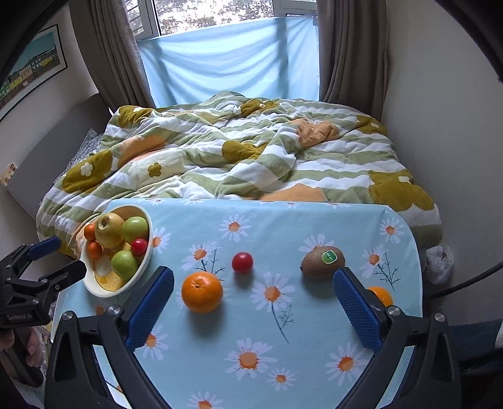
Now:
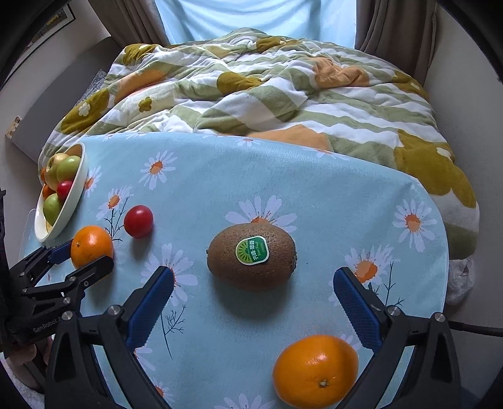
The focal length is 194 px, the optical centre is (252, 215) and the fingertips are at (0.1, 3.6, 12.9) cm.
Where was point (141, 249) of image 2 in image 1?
[246, 281]
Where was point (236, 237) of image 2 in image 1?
[318, 254]
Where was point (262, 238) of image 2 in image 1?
[331, 251]
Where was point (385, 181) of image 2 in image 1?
[371, 213]
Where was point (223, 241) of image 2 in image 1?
[313, 257]
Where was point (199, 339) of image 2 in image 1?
[305, 321]
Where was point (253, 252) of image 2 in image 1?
[330, 257]
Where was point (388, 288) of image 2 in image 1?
[387, 264]
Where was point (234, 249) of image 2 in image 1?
[321, 258]
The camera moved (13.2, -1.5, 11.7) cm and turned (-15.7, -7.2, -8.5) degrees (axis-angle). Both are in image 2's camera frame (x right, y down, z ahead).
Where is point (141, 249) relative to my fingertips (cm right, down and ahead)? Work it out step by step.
In image 1: (246, 281)
Lens distortion: too large to triangulate
Depth ~ 17.4 cm
Right of the camera ~ -11.4 cm
Down from the camera ~ 3.5 cm
Offset = (right, down, depth) - fingertips = (-11.4, 3.5, 17.4) - (0.1, 3.6, 12.9) = (-11.5, -0.1, 4.5) cm
Would the fingertips close on that exact spot? no
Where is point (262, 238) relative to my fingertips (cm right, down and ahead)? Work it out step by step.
In image 1: (331, 251)
Lens distortion: too large to triangulate
Depth ~ 12.5 cm
Right of the camera = (x - centre x) * depth / focal length = (262 - 252) * 12.5 / 194 = 0.6 cm
Down from the camera = (y - centre y) * depth / focal length = (238 - 215) * 12.5 / 194 = 1.5 cm
Offset = (right, down, depth) - fingertips = (0.6, 1.5, 12.5) - (0.1, 3.6, 12.9) = (0.5, -2.1, -0.4) cm
Would the fingertips close on that exact spot? no
